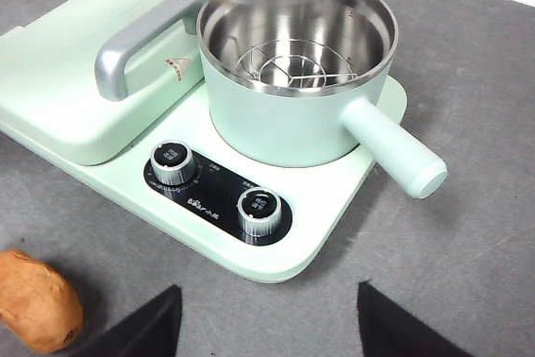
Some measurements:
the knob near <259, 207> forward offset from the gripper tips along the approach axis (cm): 19
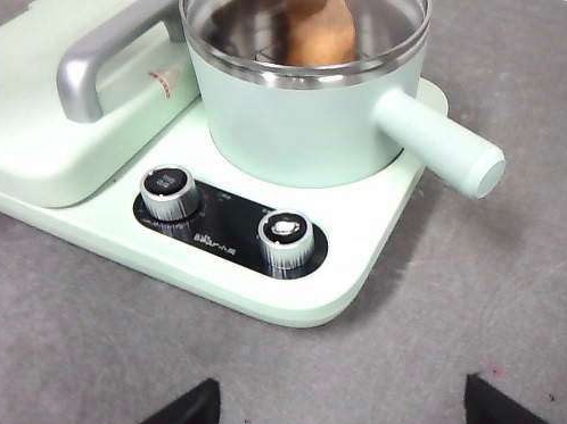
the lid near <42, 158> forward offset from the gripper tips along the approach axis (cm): 22
